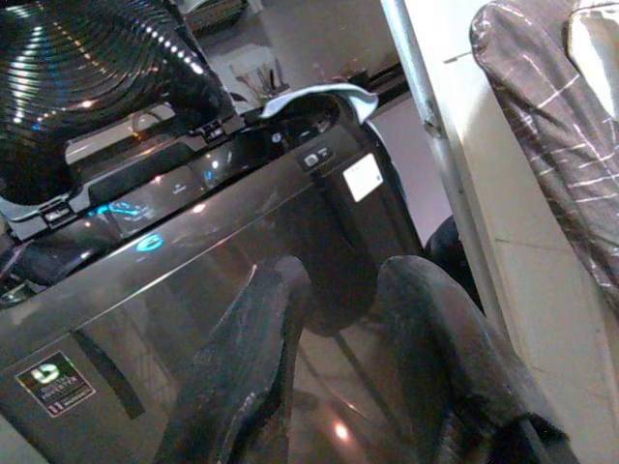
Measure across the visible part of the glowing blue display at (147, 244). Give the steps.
Physical size ≈ 2.8 cm
Edge pixels: (137, 249), (162, 238)
Size in pixels = √((162 - 137)² + (249 - 238)²) = 27 px
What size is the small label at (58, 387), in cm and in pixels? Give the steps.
Physical size ≈ 5.3 cm
Edge pixels: (38, 364), (74, 405)
Size in pixels = √((74 - 38)² + (405 - 364)²) = 55 px
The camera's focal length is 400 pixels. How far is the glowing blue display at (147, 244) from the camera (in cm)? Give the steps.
Distance = focal length × physical size / size in pixels = 400 × 2.8 / 27 = 41.5 cm
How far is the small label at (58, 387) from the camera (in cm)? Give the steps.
Distance = focal length × physical size / size in pixels = 400 × 5.3 / 55 = 38.5 cm
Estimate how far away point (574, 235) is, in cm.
33.5
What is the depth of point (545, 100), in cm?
30.3
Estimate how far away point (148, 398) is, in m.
0.410
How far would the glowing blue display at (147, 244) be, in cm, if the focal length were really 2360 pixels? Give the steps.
Distance = focal length × physical size / size in pixels = 2360 × 2.8 / 27 = 244.7 cm
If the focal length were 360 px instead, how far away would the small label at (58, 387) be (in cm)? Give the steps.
Distance = focal length × physical size / size in pixels = 360 × 5.3 / 55 = 34.7 cm
